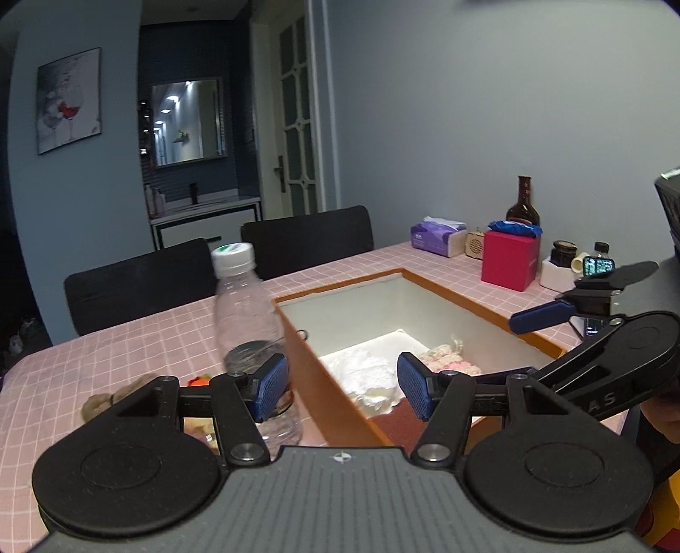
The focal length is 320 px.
Kindly provide the distance between the spot at pixel (123, 235) and the spot at pixel (410, 208). Answer in centimetres.
Answer:
164.6 cm
For the spot at pixel (447, 361) and the spot at pixel (123, 235), which is farther from the camera?
Answer:
the spot at pixel (123, 235)
Depth of the spot at pixel (166, 267) minus depth of the spot at pixel (407, 409)? Answer in centimetres.
Answer:
40.0 cm
Estimate the distance between the camera and the spot at pixel (410, 208). Answer in centimetres.
Answer:
109.8 cm
Quick sanity check: the spot at pixel (125, 96) more than 67 cm out from the camera?
Answer:
yes
Guess how far the spot at pixel (322, 403) is from the lens. Answer in centimetres.
Answer:
29.4 cm
